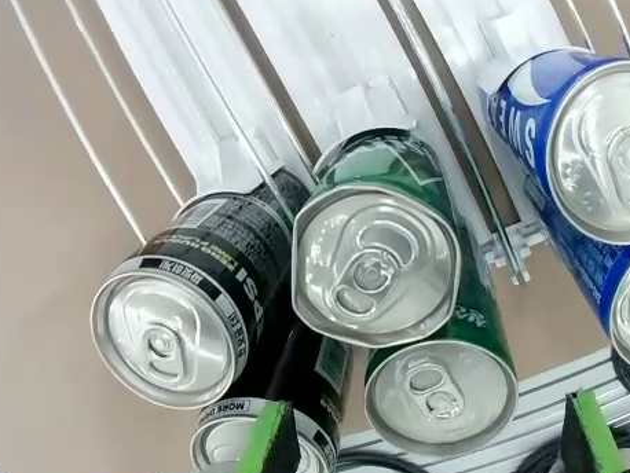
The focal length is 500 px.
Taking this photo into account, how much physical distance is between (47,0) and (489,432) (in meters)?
0.34

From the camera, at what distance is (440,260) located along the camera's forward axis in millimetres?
134

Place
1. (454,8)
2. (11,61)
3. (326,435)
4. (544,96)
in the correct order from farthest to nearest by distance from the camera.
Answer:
(11,61), (454,8), (326,435), (544,96)

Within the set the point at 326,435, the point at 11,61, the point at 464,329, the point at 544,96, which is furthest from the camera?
the point at 11,61

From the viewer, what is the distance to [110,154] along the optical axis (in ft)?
0.98

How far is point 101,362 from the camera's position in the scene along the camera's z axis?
14.56 inches

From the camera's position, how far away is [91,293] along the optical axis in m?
0.34

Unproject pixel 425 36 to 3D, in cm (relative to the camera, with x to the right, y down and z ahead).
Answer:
(5.5, -10.3, 23.7)

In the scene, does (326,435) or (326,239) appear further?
(326,435)

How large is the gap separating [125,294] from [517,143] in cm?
13.9

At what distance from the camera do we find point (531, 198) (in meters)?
0.24

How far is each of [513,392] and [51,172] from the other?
31.3 cm

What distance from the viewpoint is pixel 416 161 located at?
0.535 ft

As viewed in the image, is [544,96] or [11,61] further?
[11,61]

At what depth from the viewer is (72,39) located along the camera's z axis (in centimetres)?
27.5

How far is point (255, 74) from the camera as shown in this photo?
258 mm

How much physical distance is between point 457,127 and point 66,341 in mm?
335

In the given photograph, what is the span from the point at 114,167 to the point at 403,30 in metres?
0.19

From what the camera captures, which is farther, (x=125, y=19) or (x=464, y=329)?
(x=125, y=19)

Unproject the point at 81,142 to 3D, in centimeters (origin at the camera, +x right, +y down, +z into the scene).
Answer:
(-15.3, -6.2, 29.9)

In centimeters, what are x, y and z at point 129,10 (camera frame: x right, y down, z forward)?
(-10.9, -13.1, 25.6)

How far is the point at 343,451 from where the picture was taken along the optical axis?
1.808 feet

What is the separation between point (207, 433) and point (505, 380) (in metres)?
0.11
